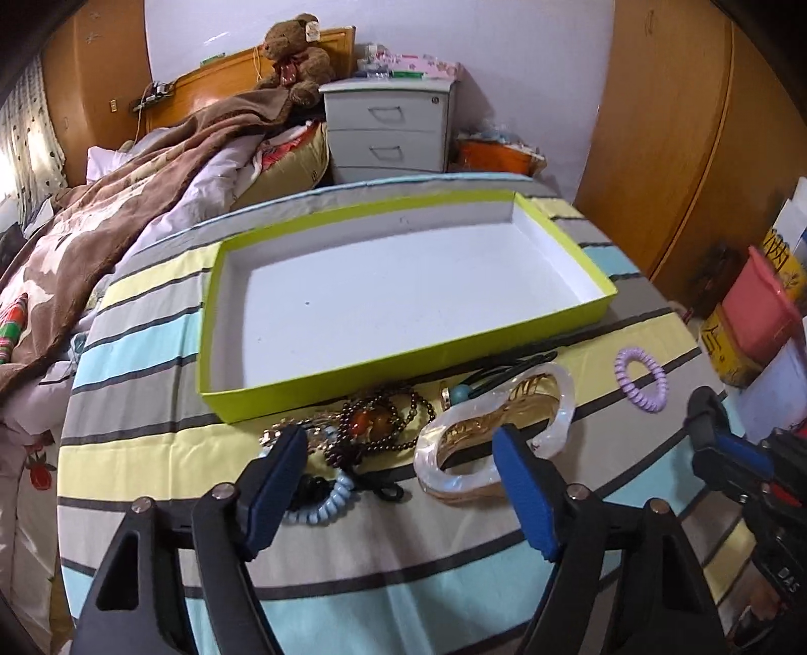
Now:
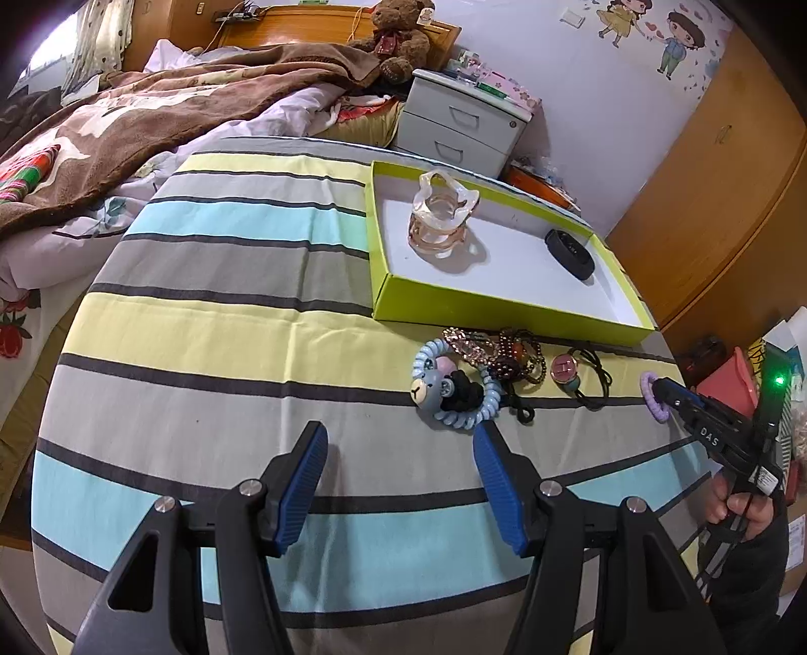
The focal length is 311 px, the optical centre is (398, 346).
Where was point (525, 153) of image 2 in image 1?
[468, 122]
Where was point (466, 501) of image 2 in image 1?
[325, 593]
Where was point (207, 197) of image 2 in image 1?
[116, 334]
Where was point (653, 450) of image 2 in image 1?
[641, 460]
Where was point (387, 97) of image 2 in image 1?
[309, 123]
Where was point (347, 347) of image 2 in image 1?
[206, 459]
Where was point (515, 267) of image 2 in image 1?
[400, 288]
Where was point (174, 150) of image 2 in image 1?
[112, 270]
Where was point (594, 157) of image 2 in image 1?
[538, 99]
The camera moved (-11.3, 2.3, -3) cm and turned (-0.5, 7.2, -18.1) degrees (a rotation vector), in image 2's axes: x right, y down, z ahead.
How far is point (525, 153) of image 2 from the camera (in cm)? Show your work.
Same point in image 1: (468, 122)
Lens distortion: too large to triangulate
Depth ≈ 111.1 cm
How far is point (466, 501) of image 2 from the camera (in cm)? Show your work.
Same point in image 1: (325, 593)
Lens distortion: too large to triangulate
Depth ≈ 13.0 cm
